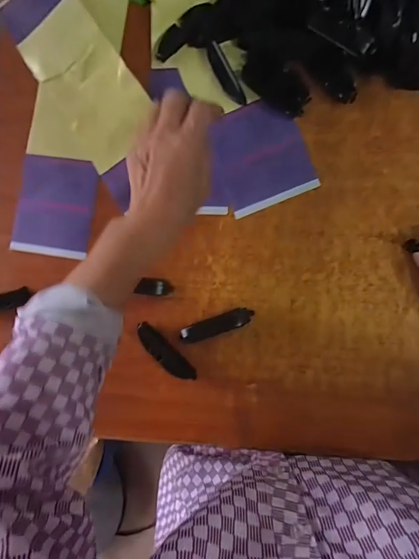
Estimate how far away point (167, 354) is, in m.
0.37
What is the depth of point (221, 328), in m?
0.38
